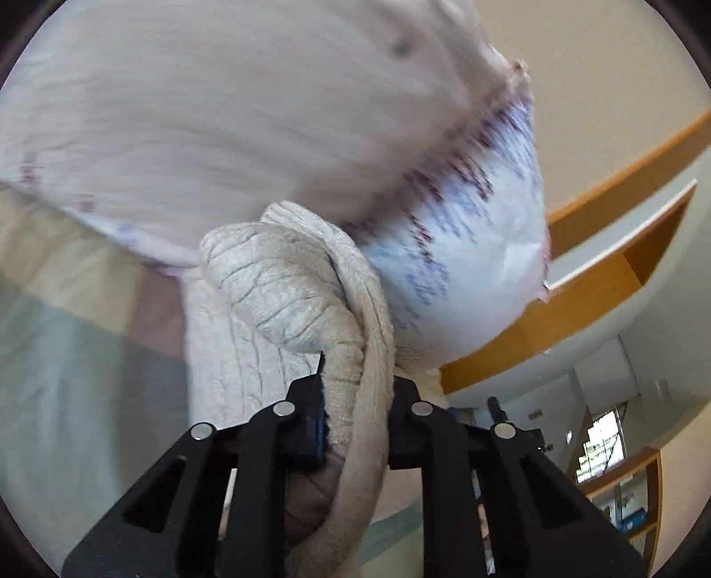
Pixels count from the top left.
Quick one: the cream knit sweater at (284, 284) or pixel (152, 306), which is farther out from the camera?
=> pixel (152, 306)
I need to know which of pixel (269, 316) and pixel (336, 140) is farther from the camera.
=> pixel (336, 140)
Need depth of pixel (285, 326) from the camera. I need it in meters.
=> 0.121 metres
